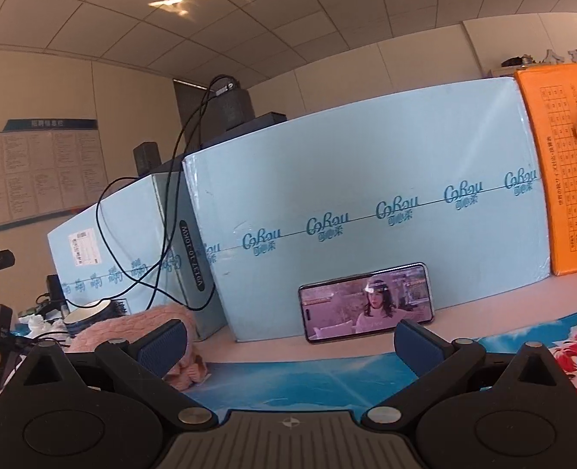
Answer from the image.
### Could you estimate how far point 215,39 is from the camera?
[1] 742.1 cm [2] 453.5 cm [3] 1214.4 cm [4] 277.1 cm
[4] 277.1 cm

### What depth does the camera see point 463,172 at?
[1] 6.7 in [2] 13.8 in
[2] 13.8 in

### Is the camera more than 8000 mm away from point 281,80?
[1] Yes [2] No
[2] No

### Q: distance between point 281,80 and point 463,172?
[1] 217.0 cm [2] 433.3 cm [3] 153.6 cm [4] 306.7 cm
[2] 433.3 cm

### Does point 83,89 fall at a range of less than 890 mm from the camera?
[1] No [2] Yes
[1] No

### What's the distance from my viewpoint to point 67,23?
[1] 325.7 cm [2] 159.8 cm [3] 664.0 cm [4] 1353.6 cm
[2] 159.8 cm

